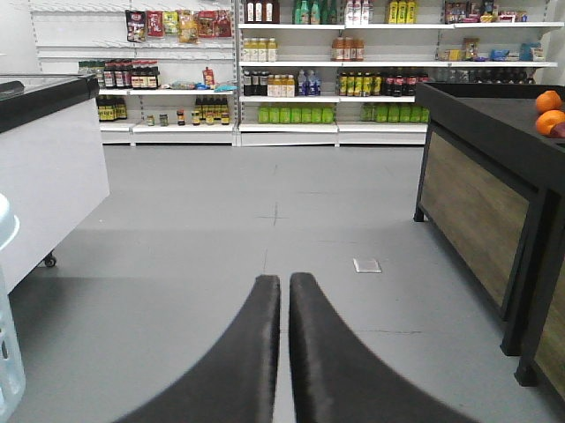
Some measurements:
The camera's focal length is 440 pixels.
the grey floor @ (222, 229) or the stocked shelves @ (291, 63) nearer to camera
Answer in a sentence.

The grey floor is in front.

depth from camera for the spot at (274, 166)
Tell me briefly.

3.41 m from the camera.

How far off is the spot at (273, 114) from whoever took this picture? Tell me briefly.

Roughly 4.04 m.

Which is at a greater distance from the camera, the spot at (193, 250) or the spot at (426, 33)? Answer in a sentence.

That would be the spot at (426, 33).

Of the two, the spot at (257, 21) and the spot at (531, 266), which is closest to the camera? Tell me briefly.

the spot at (531, 266)

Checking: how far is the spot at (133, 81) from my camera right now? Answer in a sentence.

I'd say 3.89 m.

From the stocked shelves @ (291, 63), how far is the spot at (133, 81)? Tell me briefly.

Straight line: 1.40 m.

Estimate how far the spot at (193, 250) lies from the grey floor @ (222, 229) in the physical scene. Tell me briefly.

approx 0.26 m

